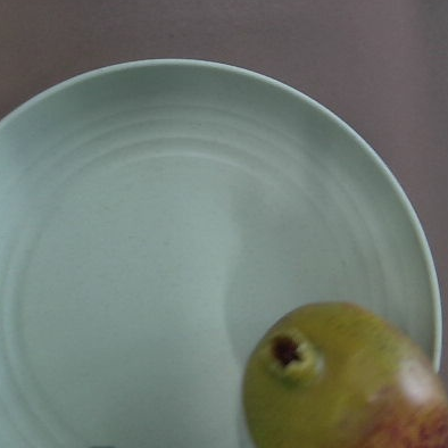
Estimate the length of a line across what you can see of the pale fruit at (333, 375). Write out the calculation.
Physical size ≈ 7.3 cm
Opposite edges: (245, 375), (437, 375)
Apparent size = 437 - 245 = 192 px
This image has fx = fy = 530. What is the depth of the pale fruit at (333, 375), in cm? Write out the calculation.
Depth = focal length * physical size / apparent size = 530 * 7.3 / 192 = 20.2 cm
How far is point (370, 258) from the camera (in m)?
0.24
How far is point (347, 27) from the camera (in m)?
0.26
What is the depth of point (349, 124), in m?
0.26
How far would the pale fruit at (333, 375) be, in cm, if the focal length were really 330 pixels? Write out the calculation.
Depth = focal length * physical size / apparent size = 330 * 7.3 / 192 = 12.5 cm
